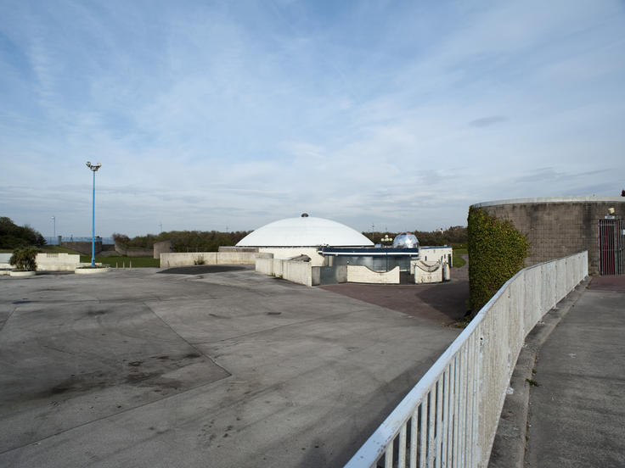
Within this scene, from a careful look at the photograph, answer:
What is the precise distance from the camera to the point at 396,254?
1184 inches

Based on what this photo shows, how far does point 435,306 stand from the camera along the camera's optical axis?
16.5 meters

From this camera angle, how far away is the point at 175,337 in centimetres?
991

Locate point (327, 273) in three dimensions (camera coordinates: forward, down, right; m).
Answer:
(23.75, 2.51, 0.93)

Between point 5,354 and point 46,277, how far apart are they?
20764 millimetres

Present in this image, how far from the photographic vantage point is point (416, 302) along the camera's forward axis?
1750 cm

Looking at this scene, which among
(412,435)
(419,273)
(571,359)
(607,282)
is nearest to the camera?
(412,435)

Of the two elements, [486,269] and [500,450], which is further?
[486,269]

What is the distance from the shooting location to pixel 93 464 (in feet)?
13.5

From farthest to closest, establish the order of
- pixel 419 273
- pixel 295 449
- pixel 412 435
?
pixel 419 273, pixel 295 449, pixel 412 435

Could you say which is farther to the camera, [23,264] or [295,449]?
[23,264]

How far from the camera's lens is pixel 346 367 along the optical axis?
7469mm

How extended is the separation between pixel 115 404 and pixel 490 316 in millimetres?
5384

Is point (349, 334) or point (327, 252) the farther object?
point (327, 252)

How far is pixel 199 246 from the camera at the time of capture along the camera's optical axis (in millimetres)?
74904

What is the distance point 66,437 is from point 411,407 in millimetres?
4876

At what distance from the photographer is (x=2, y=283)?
70.9ft

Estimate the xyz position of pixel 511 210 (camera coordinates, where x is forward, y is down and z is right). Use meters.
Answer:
(13.98, -0.85, 7.34)

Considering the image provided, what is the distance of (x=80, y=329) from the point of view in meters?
10.3

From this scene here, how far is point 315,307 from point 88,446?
11.0 metres

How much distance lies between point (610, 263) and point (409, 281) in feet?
36.7

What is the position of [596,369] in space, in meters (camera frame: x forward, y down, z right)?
(5.58, 1.99, 4.16)

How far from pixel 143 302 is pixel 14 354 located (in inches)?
273
